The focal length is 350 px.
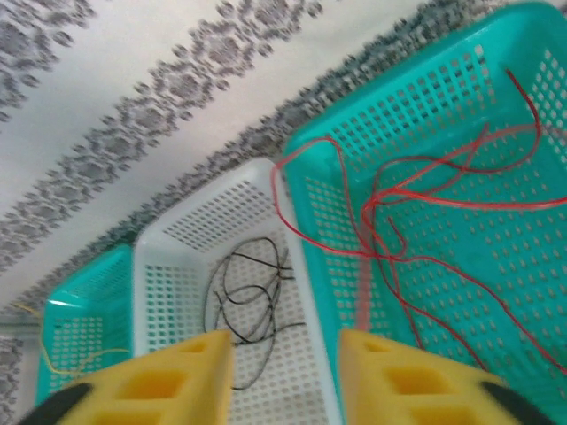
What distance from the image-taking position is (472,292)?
33.6cm

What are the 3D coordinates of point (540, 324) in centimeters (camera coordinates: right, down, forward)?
(22.4, 9.4, 30.0)

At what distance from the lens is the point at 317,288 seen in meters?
0.320

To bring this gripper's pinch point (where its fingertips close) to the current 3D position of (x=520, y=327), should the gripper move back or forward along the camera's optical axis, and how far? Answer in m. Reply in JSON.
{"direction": "forward", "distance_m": 0.209}

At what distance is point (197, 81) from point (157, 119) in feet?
0.230

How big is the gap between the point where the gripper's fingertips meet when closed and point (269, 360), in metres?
0.378

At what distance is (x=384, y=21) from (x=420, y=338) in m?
0.322

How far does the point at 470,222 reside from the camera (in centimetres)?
35.3

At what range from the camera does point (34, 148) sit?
38.9 centimetres

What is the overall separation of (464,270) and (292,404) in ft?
0.810

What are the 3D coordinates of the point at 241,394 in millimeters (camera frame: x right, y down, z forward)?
(-55, 233, 452)

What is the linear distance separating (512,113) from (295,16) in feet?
0.779

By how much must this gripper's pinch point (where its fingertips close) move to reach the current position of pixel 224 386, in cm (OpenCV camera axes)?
(-1.7, 1.1, 0.1)

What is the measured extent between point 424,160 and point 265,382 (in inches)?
13.06

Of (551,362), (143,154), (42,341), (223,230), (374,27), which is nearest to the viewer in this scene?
(551,362)

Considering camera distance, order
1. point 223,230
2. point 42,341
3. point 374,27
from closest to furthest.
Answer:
point 374,27
point 223,230
point 42,341

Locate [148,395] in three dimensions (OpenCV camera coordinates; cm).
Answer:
(-2.8, 3.7, 7.0)

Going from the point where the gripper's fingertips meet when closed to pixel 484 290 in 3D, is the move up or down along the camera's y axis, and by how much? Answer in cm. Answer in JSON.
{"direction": "down", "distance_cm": 3.6}

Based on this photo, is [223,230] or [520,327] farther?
[223,230]

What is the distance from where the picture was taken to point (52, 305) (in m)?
0.617

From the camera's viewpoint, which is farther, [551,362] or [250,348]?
[250,348]

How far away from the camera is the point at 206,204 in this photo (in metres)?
0.459

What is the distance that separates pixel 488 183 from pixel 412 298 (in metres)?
0.142

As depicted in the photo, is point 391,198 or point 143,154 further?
point 143,154

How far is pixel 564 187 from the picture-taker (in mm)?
312

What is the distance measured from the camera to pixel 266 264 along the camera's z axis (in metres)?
0.480

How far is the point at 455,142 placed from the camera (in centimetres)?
38.1
